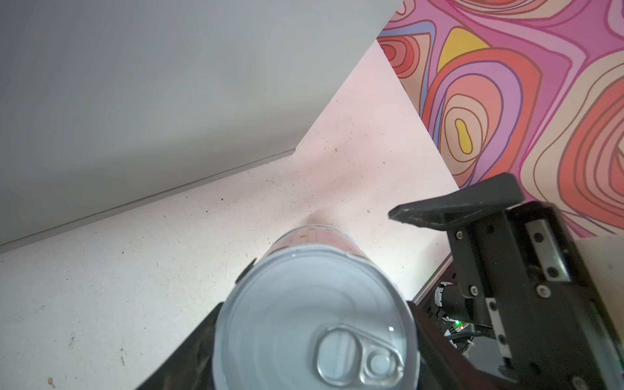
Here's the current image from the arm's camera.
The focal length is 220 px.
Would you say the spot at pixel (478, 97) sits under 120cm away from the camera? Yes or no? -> yes
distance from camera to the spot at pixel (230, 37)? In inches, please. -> Approximately 5.0in.
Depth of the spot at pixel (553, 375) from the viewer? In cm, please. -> 11.9cm.
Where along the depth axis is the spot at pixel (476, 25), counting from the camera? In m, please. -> Maybe 0.494m.
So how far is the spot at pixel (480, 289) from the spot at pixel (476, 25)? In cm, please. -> My estimate is 59.0cm.
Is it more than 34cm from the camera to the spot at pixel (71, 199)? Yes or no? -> no
